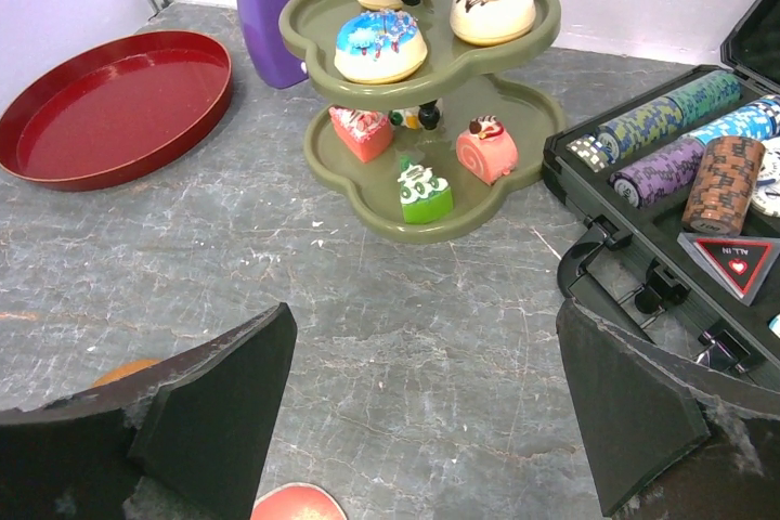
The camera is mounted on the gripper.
the red coaster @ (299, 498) side relative to gripper (left/right): Left
gap fingertips the stand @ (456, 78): 0.24 metres
